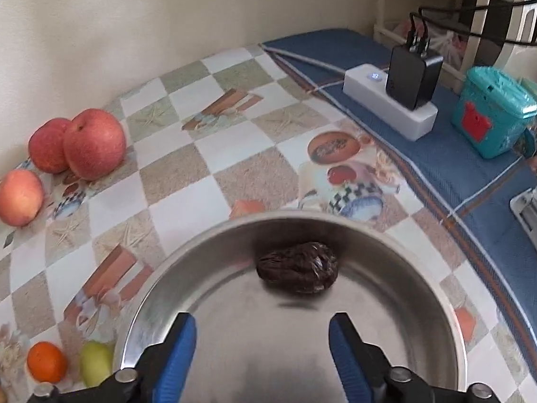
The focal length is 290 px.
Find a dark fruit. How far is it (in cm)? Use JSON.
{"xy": [297, 267], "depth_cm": 18.9}
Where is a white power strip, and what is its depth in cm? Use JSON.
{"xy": [381, 103], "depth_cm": 27.3}
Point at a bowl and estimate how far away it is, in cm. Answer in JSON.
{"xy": [261, 402], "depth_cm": 17.9}
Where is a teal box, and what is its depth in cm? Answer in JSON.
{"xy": [494, 118], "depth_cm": 20.8}
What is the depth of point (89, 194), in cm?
28.1
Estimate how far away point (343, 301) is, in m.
0.202
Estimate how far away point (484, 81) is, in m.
0.198
